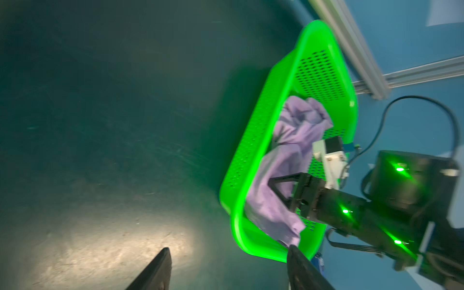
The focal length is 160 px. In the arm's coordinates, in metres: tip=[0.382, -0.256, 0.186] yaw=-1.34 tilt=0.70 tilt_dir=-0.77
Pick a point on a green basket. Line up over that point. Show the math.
Green basket: at (311, 73)
Spot straight below the gripper: (158, 174)
Offset right in the image ~ 0.300 m
Offset up in the image ~ 0.173 m
Image right, in the arm's axes = (cos(yaw), sin(yaw)) = (cos(-1.34), sin(-1.34)) = (0.229, -0.973)
Image up, in the arm's axes = (-sin(yaw), cos(yaw)) = (0.973, 0.229)
Move = offset right * image right + offset up * image up = 0.300 * (0.229, -0.973) + 0.173 * (0.973, 0.229) = (0.237, -0.252) m
Target = tip + move = (0.382, -0.256) + (0.237, -0.252) = (0.619, -0.508) m
Length of the move = sqrt(0.237**2 + (-0.252)**2) = 0.346 m
Lined up to begin with (within 0.02 m)? 0.346 >= 0.02, so no
